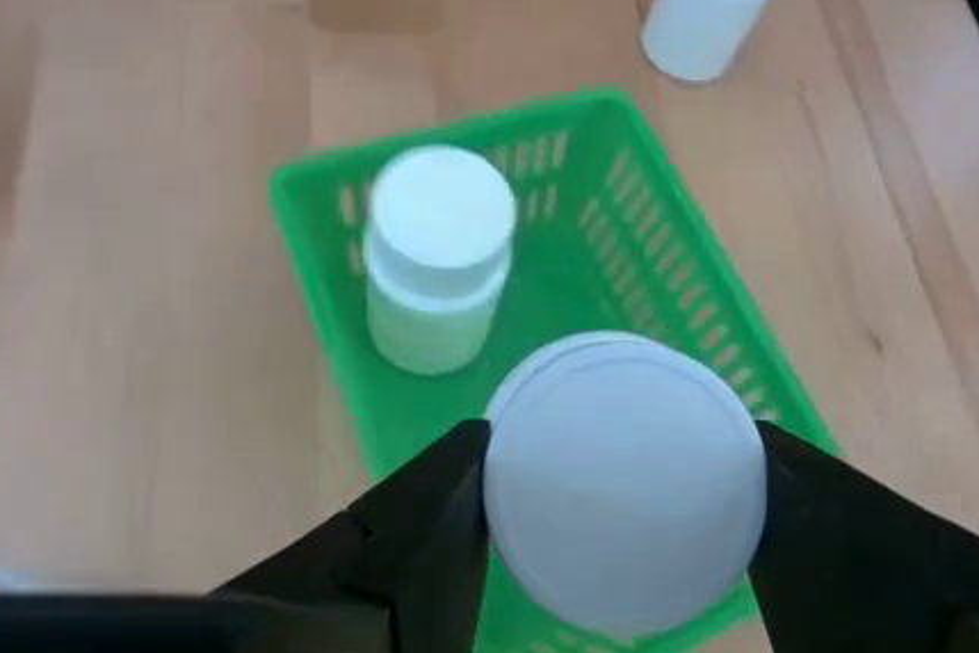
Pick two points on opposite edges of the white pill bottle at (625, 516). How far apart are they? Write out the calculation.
Physical size ≈ 4.1 cm
Endpoints: (625, 334), (625, 640)
Size in the image = 640 - 334 = 306 px
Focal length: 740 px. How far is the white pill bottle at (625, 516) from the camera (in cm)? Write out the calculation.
Depth = focal length × physical size / size in the image = 740 × 4.1 / 306 = 9.9 cm
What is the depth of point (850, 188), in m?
0.32
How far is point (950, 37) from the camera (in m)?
0.37
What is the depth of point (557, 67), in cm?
31.1
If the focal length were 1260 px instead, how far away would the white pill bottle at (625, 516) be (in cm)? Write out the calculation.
Depth = focal length × physical size / size in the image = 1260 × 4.1 / 306 = 16.9 cm
